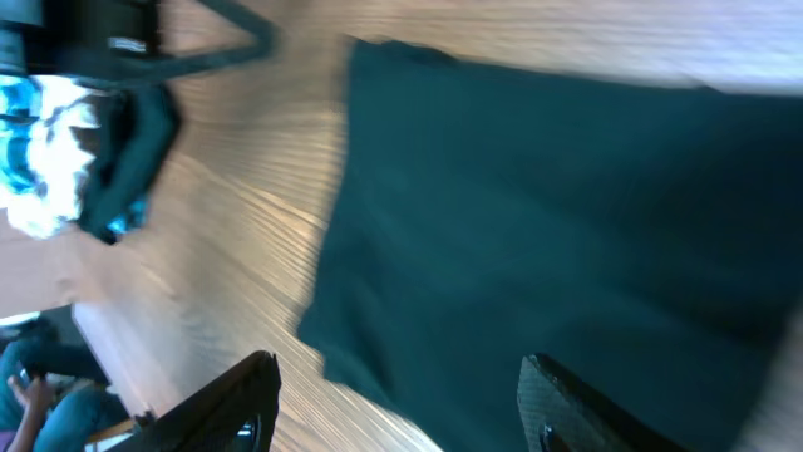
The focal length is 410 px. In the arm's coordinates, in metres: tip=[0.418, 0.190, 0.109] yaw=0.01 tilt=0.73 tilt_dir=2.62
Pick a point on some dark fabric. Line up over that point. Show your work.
Dark fabric: pixel (567, 224)
Going straight down, the gripper lands at: (555, 283)
Error right in the picture ~ 0.004 m
Error up in the picture ~ 0.028 m
Picture right, in the arm's axes = (cos(yaw), sin(yaw)) = (cos(0.01), sin(0.01)) = (1.000, 0.010)
Picture up, in the arm's axes = (-sin(yaw), cos(yaw)) = (-0.010, 1.000)
Move = error right * picture right + error up * picture up = 0.004 * (1.000, 0.010) + 0.028 * (-0.010, 1.000) = (0.004, 0.028) m
New position = tip + move = (0.418, 0.190) + (0.004, 0.028) = (0.422, 0.218) m
Distance to move = sqrt(0.004**2 + 0.028**2) = 0.028 m
Lined up before moving (within 0.02 m)? 0.028 >= 0.02, so no
